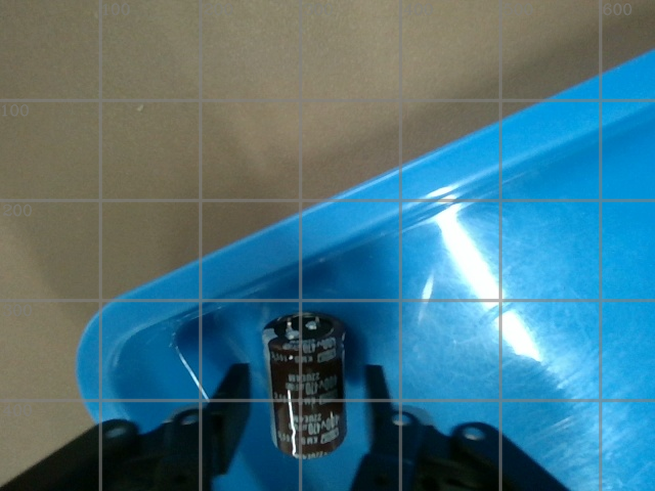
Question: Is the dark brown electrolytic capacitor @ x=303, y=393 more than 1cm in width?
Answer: yes

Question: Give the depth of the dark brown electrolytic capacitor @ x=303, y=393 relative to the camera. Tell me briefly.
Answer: 13.5cm, roughly.

